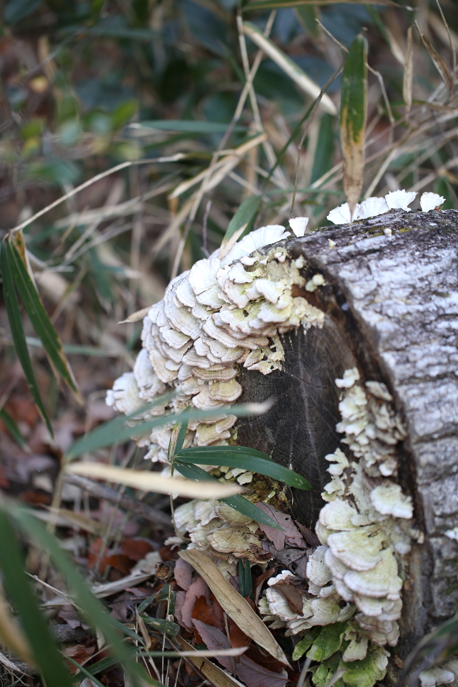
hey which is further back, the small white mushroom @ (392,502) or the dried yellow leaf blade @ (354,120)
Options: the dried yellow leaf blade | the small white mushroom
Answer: the dried yellow leaf blade
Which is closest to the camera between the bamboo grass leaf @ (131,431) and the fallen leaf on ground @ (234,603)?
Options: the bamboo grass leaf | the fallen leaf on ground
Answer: the bamboo grass leaf
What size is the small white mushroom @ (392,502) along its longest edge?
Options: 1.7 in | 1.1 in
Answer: 1.1 in
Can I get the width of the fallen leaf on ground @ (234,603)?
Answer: 0.6 in
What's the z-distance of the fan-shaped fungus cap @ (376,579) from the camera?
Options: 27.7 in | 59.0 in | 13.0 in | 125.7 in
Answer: 13.0 in
